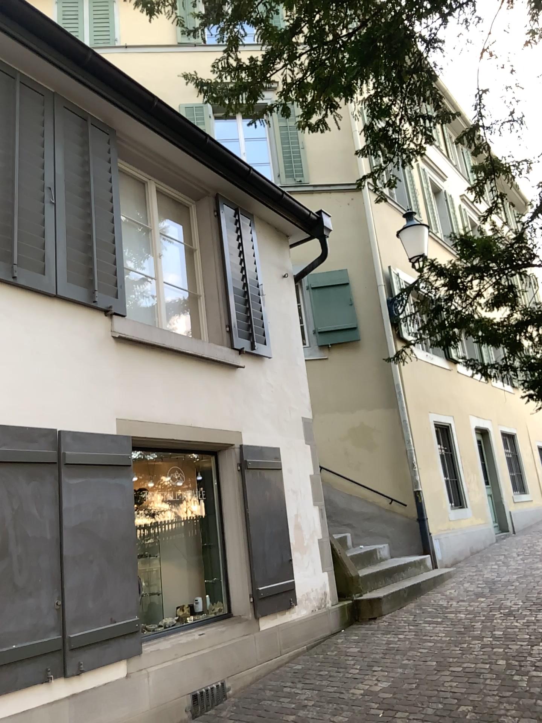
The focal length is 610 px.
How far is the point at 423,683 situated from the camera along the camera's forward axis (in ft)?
14.1

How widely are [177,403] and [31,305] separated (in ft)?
4.85

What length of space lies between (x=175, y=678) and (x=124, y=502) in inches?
49.7

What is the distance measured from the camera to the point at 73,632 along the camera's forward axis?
3.56 m

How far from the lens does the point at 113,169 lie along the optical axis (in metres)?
4.89

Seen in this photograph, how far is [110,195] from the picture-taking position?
15.7 ft

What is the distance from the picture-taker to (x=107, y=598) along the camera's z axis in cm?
382

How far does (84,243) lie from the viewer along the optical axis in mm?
4441

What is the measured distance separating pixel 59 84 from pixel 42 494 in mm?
2943

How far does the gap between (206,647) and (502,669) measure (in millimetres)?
2172

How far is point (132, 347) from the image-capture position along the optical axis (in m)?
4.63

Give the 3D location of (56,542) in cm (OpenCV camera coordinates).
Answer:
(-129, 109, 362)

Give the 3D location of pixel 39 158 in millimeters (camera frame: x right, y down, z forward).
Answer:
(-1626, -1407, 4238)

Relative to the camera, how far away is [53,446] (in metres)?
3.74

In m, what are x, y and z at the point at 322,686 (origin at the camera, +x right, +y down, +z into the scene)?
(0.37, 2.41, 4.48)

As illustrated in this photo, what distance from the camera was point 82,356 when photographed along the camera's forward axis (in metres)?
4.20
